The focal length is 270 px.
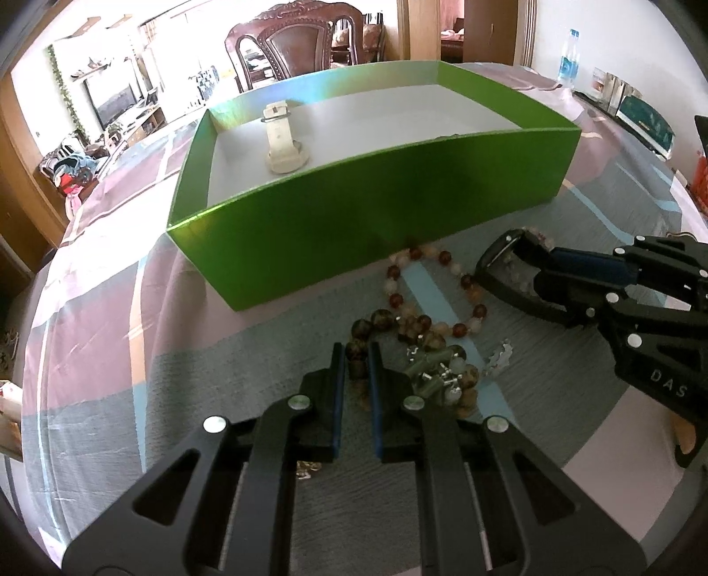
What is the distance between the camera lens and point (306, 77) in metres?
0.221

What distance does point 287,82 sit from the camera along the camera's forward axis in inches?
8.59

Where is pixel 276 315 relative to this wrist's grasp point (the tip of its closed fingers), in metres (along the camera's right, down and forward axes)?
(-0.044, -0.015, 0.020)

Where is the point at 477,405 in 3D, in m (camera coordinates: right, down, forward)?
(0.060, 0.060, 0.113)

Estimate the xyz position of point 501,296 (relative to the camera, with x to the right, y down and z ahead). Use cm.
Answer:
(8.3, 0.8, 13.9)

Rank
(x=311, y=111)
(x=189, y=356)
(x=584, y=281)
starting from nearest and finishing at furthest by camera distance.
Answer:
(x=584, y=281) < (x=189, y=356) < (x=311, y=111)

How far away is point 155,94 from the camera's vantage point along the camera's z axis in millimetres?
2836

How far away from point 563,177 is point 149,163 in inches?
21.68

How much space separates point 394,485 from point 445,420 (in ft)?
0.195

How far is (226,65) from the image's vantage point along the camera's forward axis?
3.330 m

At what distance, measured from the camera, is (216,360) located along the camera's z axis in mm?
136

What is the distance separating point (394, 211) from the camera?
0.135 m

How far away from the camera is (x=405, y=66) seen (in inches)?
9.44

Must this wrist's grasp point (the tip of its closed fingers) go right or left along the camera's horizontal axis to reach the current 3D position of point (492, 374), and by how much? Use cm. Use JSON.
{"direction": "right", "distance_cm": 6.6}

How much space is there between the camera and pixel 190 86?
9.372ft

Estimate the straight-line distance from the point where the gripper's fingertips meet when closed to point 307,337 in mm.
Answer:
28

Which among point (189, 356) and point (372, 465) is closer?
point (372, 465)

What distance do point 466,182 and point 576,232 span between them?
0.126 m

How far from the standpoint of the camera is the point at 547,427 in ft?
0.323

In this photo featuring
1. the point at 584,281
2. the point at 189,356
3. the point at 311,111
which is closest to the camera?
the point at 584,281

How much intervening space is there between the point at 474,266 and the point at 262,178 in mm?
192

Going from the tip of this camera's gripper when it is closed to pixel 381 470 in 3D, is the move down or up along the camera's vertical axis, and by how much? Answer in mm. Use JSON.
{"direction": "down", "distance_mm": 50}

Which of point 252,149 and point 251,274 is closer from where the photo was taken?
point 251,274

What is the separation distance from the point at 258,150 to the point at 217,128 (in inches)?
2.13

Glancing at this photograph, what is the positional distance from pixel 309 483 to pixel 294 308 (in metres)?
0.095

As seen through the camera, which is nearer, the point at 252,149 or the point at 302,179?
the point at 302,179

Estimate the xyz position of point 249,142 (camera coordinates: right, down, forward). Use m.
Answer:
(-0.113, -0.149, 0.251)
